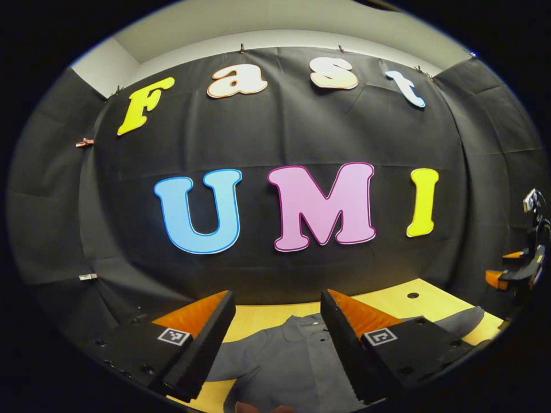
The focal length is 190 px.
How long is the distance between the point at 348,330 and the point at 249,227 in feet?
1.808

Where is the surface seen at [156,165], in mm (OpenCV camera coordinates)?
(-454, -180, 580)

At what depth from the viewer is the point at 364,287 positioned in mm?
639

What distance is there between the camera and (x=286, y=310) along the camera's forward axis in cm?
64.2

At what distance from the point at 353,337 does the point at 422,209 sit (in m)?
0.754

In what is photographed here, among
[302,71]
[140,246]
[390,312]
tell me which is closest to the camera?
[390,312]

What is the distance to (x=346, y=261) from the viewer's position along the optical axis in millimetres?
617

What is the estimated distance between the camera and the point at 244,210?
1.975 ft

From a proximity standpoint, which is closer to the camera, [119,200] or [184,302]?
[119,200]

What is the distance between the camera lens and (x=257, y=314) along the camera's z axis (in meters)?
0.625

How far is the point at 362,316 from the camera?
8.4cm

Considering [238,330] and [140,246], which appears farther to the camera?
[140,246]

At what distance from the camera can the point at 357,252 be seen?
606 mm

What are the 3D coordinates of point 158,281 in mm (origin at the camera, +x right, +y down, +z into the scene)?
(-547, 391, 660)

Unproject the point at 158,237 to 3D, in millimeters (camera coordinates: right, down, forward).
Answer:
(-461, 137, 607)

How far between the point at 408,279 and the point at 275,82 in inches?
44.10

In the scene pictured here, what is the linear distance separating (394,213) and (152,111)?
1.089 m

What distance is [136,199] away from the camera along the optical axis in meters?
0.588

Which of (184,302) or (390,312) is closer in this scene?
(390,312)

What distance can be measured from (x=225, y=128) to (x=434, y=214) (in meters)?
0.924

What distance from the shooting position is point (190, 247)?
606mm

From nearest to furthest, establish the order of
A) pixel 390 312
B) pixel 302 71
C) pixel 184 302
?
1. pixel 390 312
2. pixel 302 71
3. pixel 184 302

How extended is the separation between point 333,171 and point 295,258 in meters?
0.360
